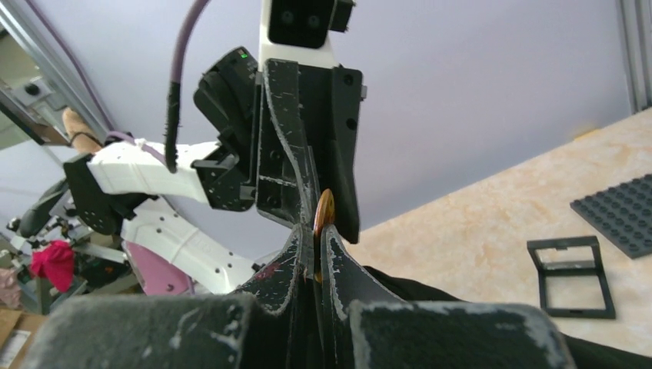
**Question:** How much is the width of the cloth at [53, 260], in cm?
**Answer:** About 29.1 centimetres.

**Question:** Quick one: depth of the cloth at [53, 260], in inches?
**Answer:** Maybe 89.4 inches.

